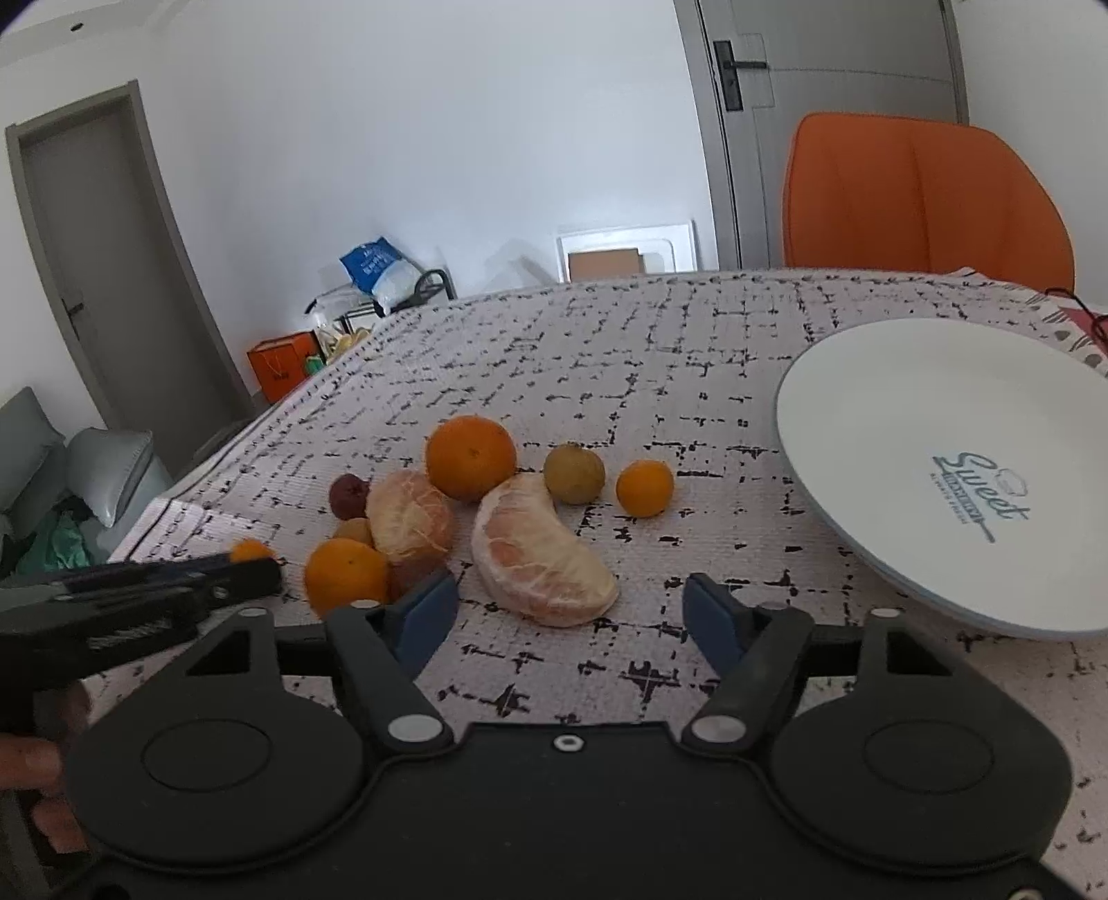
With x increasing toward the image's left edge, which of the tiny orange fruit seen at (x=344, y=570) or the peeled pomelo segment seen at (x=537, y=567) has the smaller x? the peeled pomelo segment
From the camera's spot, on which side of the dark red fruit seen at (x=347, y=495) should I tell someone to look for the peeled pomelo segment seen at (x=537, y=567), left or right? right
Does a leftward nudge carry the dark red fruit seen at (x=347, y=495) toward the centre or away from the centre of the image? away from the centre
